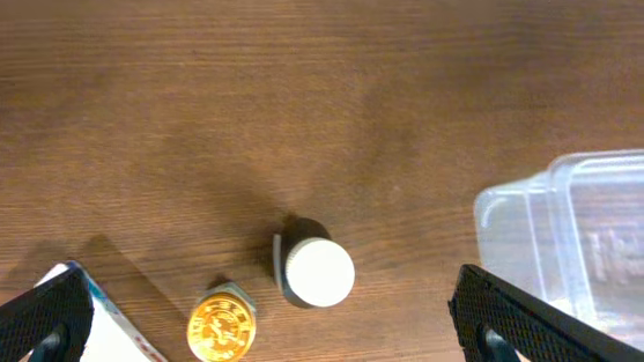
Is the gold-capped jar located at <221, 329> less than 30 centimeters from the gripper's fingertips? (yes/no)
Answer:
yes
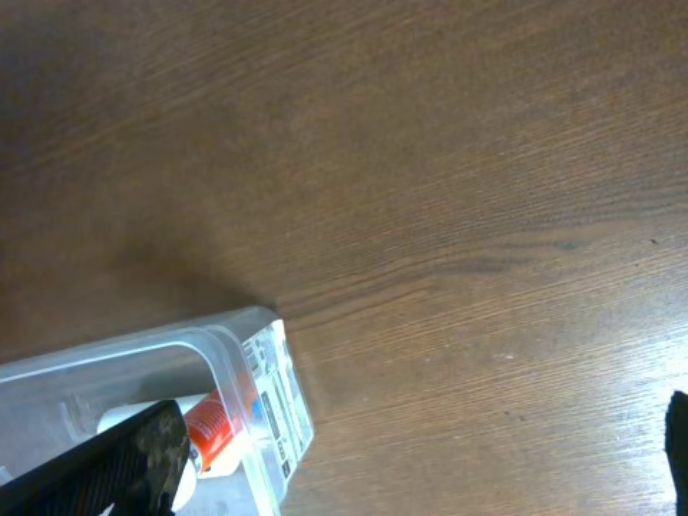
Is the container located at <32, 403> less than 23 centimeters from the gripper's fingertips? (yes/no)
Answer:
no
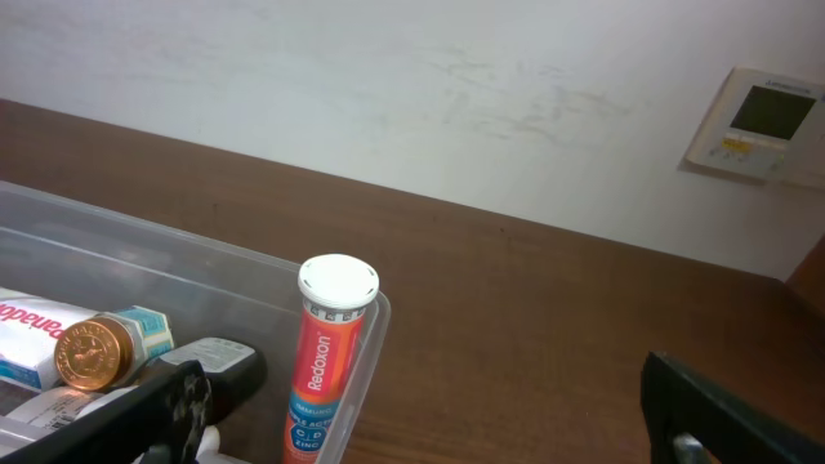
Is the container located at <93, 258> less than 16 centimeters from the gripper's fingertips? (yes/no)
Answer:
no
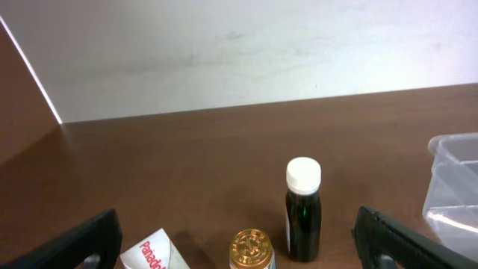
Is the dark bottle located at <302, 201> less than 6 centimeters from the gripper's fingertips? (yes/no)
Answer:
no
